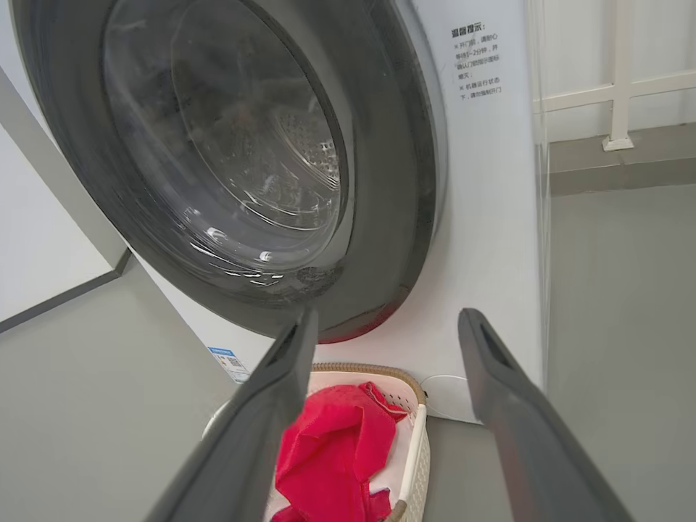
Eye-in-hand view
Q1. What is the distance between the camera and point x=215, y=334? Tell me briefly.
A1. The estimated depth of point x=215, y=334 from the camera is 0.659 m.

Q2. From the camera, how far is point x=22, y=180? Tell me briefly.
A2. The distance from the camera to point x=22, y=180 is 1.629 m.

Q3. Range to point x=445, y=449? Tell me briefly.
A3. Seen from the camera, point x=445, y=449 lies at a depth of 0.506 m.

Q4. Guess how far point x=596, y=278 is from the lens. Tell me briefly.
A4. Point x=596, y=278 lies at roughly 0.695 m from the camera.

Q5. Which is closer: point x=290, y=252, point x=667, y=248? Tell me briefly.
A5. The nearer to the camera, of point x=290, y=252 and point x=667, y=248, is point x=290, y=252.

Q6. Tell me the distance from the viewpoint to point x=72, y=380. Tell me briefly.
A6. The range from the camera to point x=72, y=380 is 1.085 m.

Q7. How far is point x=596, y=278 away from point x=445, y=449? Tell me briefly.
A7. A string stretched from point x=596, y=278 to point x=445, y=449 would measure 0.480 m.

